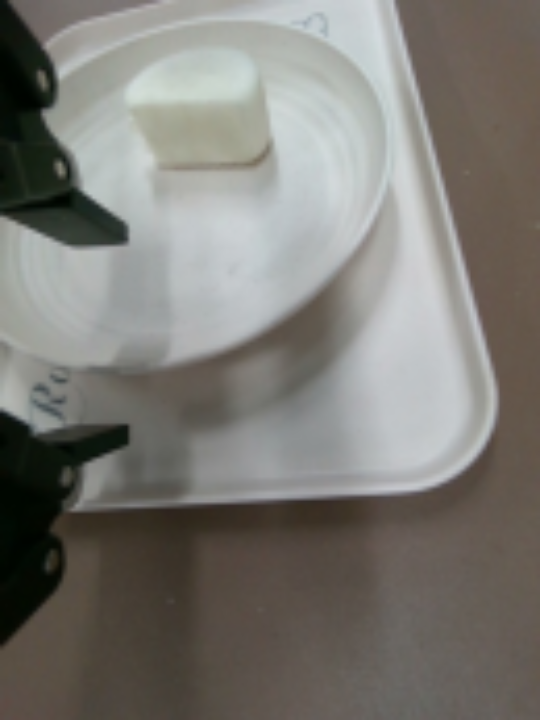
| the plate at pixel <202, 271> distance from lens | 20.0 centimetres |
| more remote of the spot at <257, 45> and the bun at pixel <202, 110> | the spot at <257, 45> |
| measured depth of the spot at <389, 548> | 14.4 centimetres |
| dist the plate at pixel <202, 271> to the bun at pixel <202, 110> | 7.1 centimetres |
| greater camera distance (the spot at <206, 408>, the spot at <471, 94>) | the spot at <471, 94> |
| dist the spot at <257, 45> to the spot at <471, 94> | 11.3 centimetres |
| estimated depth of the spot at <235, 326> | 18.5 centimetres |
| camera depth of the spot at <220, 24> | 22.9 centimetres |
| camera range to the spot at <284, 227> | 20.1 centimetres |
